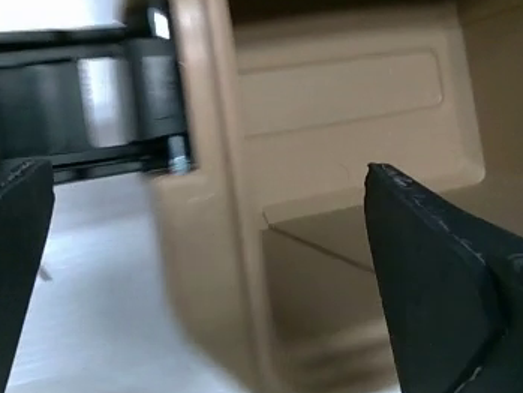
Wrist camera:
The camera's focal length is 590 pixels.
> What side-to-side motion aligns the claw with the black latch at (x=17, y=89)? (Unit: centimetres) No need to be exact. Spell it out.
Six centimetres left
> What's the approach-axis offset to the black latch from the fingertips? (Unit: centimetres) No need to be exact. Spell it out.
Four centimetres
